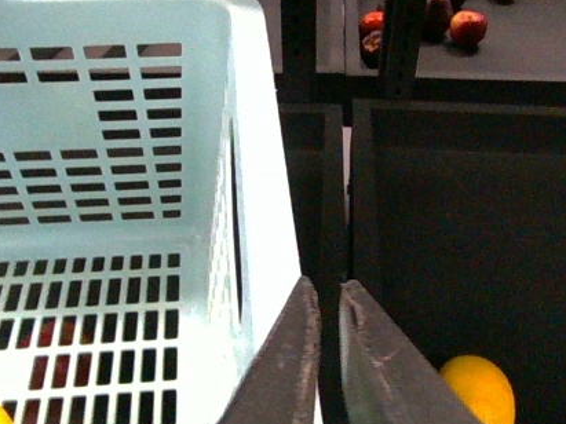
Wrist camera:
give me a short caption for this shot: gripper beside a pale slotted basket
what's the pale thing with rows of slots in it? a plastic basket
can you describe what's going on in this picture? a pale slotted plastic basket takes up the left side, with some red and yellow things showing through its holes. a round orange-yellow object sits on a dark surface at the lower right, next to a dark gripper tip. some reddish round items are on a grey surface at the top.
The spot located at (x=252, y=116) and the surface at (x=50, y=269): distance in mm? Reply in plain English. Around 226 mm.
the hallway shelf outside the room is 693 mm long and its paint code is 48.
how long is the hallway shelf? 693 mm
